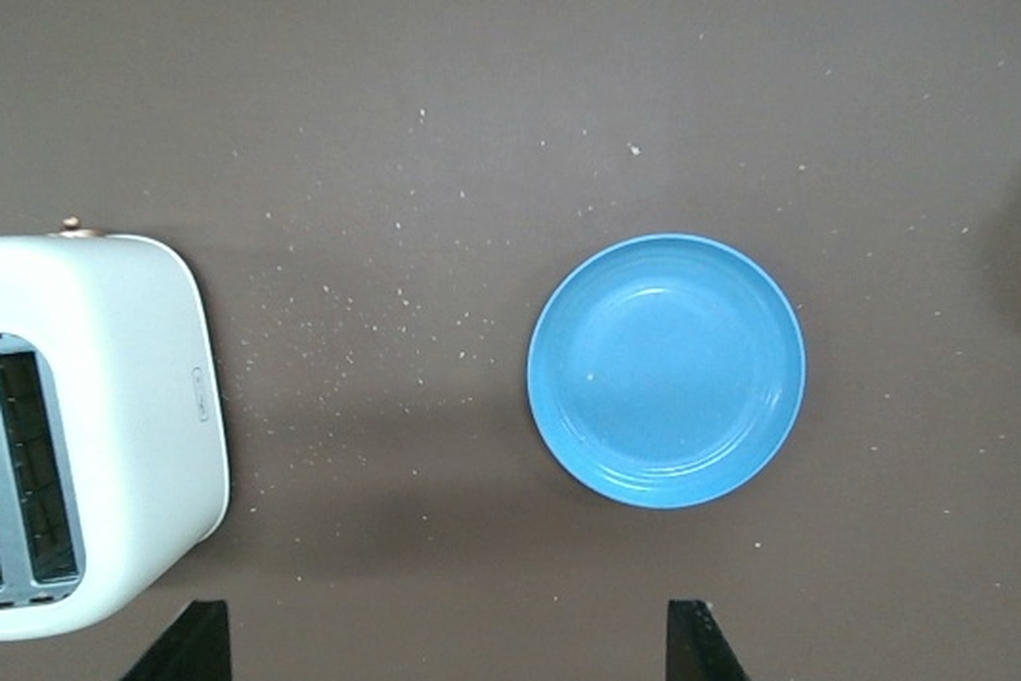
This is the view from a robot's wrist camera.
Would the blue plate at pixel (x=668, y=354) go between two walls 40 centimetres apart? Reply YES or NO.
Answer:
YES
